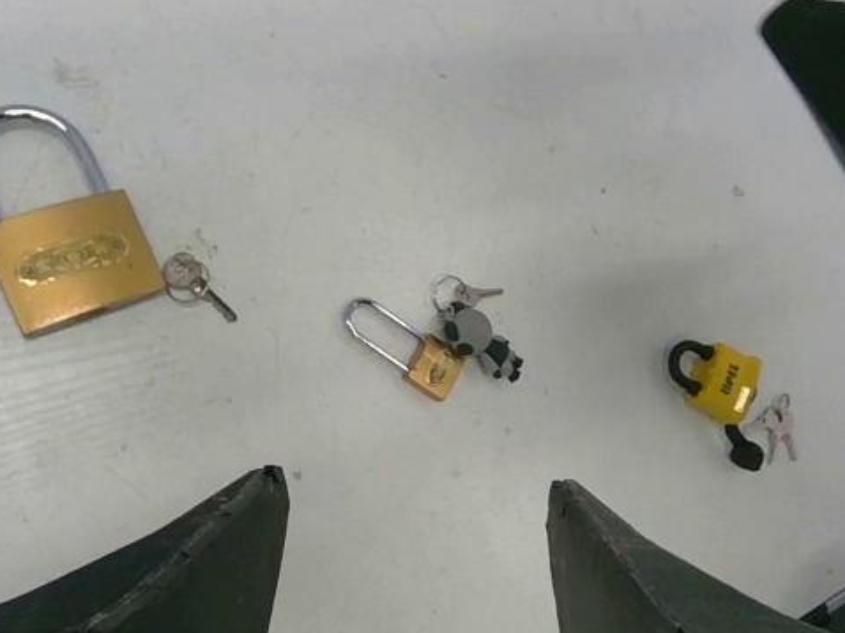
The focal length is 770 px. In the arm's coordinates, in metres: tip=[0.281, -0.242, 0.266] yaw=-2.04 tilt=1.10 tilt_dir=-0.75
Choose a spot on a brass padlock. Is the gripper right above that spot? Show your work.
Brass padlock: at (66, 251)
Spot straight below the gripper: (184, 502)
Error right in the image ≈ -0.060 m
Error up in the image ≈ 0.111 m
Image right, in the arm's axes = (cos(yaw), sin(yaw)) = (cos(-2.04), sin(-2.04)) = (-0.452, -0.892)
Image up, in the arm's axes = (-sin(yaw), cos(yaw)) = (0.892, -0.452)
Move = error right × image right + error up × image up = -0.060 × (-0.452, -0.892) + 0.111 × (0.892, -0.452) = (0.126, 0.003) m
New position = tip + move = (0.281, -0.242) + (0.126, 0.003) = (0.407, -0.239) m
Length of the move = √(0.126² + 0.003²) = 0.126 m
Lined up (within 0.02 m)? 0.126 ≥ 0.02, so no
